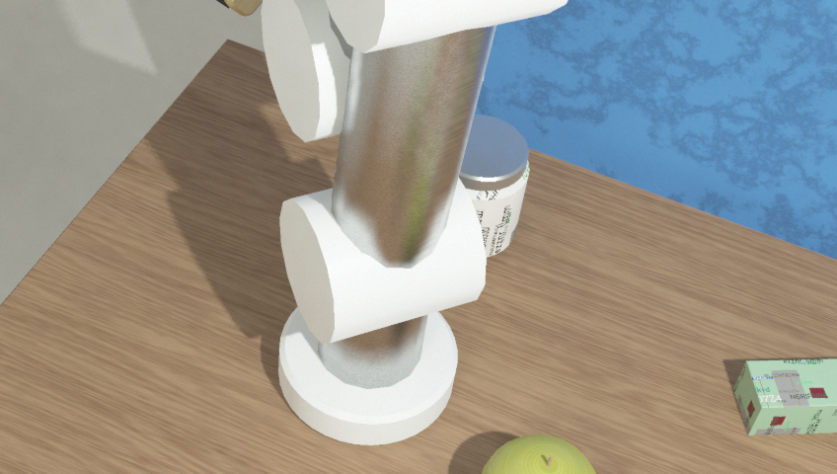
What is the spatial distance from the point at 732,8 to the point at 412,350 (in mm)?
457

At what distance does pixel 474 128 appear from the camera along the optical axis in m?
1.091

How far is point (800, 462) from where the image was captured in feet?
3.351

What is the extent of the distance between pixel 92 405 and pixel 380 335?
22.6 centimetres

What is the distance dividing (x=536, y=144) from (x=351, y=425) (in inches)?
20.10

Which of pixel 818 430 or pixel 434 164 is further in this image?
pixel 818 430

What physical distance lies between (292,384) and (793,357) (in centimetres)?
40.6

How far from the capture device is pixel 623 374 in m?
1.060

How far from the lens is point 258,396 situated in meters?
1.012

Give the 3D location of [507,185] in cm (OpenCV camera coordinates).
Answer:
(7.0, -4.1, 106.7)

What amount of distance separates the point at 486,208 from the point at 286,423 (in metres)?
0.232

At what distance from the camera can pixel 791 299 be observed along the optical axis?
3.712 feet

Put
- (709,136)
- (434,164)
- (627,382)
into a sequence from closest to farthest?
1. (434,164)
2. (627,382)
3. (709,136)

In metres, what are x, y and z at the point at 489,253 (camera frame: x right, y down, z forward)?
(0.058, 0.013, 1.118)

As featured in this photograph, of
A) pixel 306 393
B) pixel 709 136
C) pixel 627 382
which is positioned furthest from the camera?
pixel 709 136

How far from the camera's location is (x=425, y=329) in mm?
1026

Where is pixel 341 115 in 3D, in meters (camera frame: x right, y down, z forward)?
(-0.047, -0.073, 0.817)

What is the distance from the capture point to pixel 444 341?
3.347 feet

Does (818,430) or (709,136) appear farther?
(709,136)

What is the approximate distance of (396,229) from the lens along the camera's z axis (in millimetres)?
849

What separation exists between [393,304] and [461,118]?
6.37 inches

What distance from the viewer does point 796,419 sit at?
1.022m
